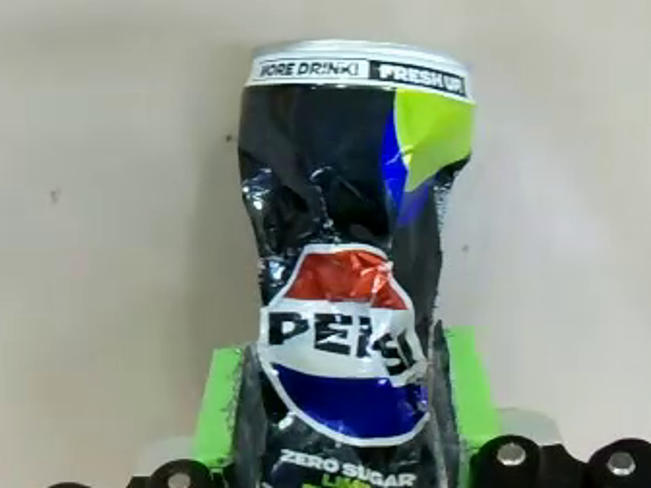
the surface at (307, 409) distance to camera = 15.8 cm
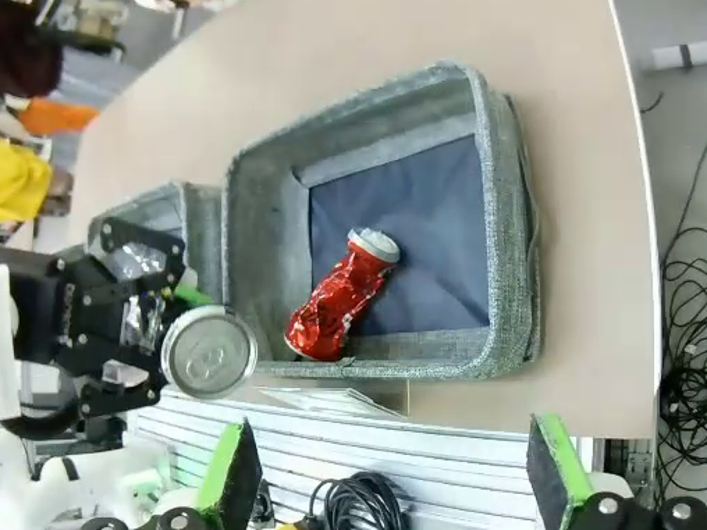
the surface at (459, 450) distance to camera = 54.2 cm
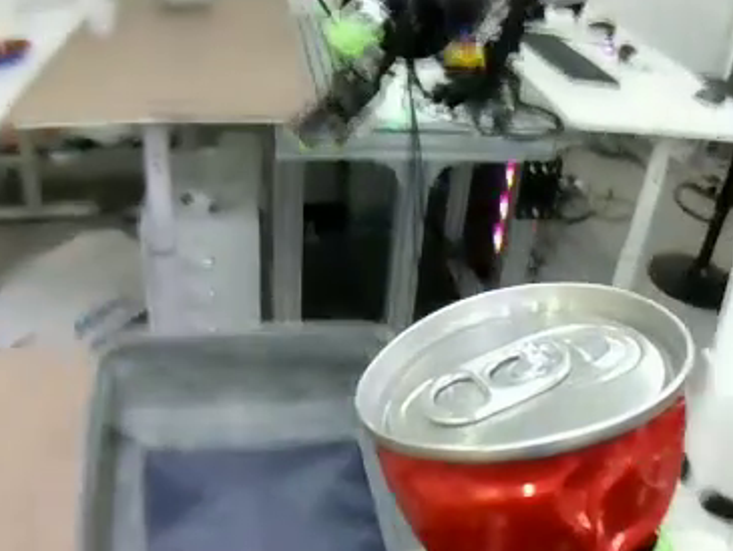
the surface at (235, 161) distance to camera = 186.1 cm
